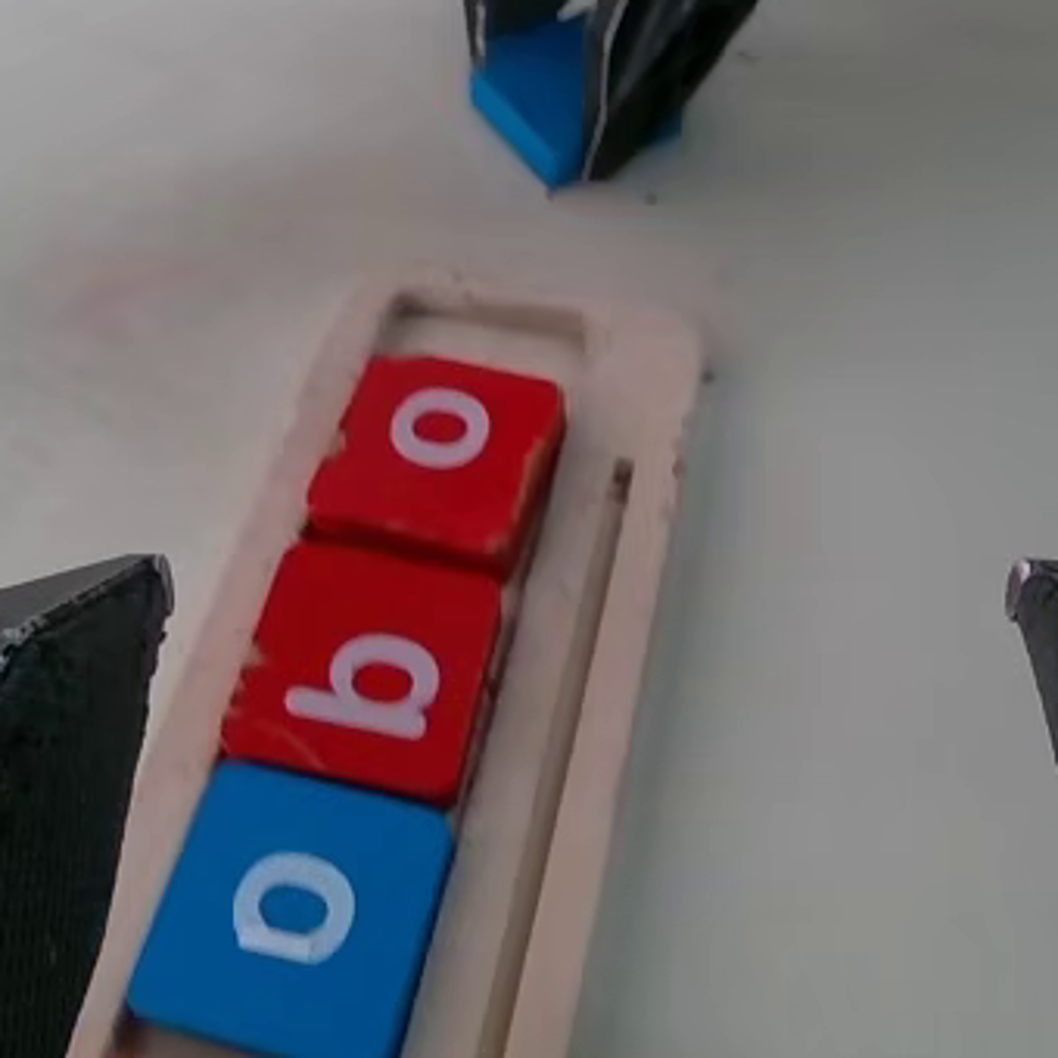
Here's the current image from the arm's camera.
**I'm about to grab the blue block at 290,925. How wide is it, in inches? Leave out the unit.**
1.2

